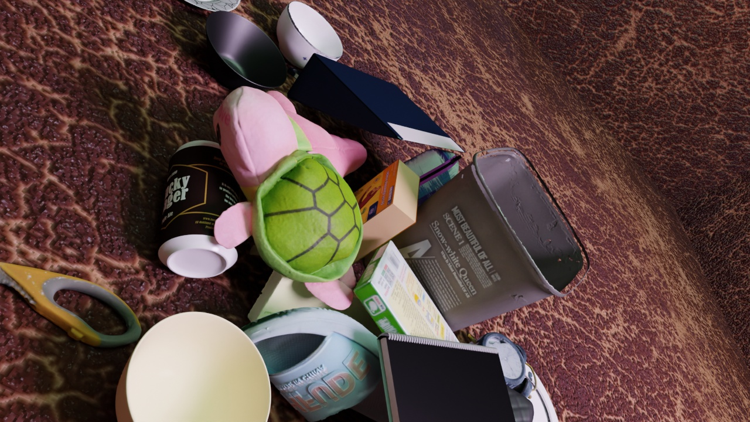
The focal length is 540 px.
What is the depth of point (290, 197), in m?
0.496
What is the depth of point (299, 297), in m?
0.571
